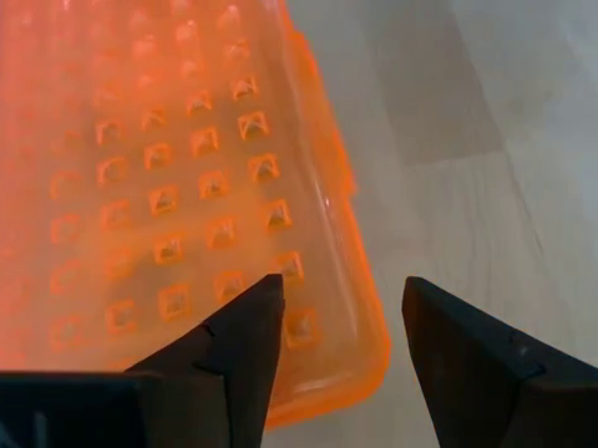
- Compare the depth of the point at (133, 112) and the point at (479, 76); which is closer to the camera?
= point at (133, 112)
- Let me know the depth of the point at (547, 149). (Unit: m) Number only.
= 0.176
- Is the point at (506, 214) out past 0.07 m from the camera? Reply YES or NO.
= YES.
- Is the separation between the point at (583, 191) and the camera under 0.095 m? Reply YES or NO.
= NO.
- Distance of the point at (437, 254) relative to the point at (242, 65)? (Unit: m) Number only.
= 0.113
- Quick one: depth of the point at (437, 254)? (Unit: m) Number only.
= 0.167
